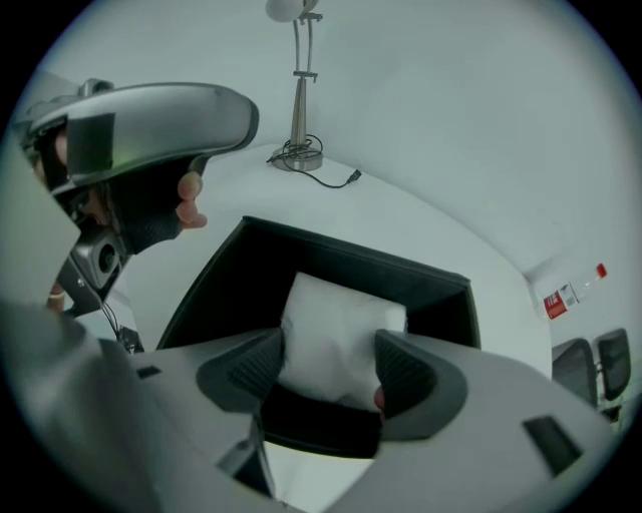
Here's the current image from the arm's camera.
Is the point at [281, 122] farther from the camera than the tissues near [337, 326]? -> Yes
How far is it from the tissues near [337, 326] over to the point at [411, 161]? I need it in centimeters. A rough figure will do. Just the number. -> 45
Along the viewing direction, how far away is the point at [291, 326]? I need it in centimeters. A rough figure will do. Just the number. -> 10
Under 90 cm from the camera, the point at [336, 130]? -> Yes
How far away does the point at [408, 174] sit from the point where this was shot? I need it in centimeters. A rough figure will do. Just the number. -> 37
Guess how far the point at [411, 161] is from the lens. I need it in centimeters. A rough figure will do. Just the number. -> 34
